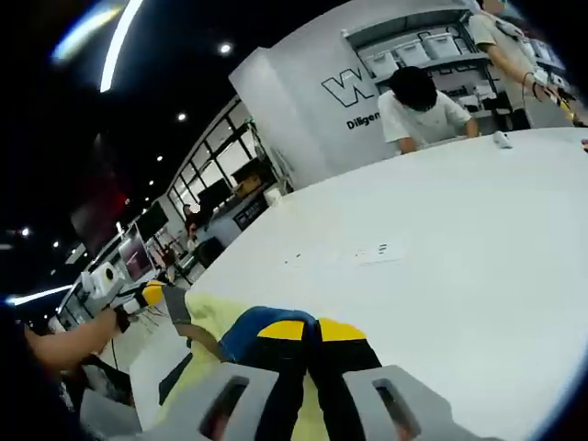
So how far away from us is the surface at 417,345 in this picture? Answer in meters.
~0.162 meters
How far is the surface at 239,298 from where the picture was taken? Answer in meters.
~0.440 meters
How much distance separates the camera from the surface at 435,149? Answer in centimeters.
~60.0 centimeters
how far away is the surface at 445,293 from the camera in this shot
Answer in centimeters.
~19.2 centimeters
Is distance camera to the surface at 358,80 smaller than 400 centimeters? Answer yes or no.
yes
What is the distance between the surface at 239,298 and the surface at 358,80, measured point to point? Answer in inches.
~98.5 inches
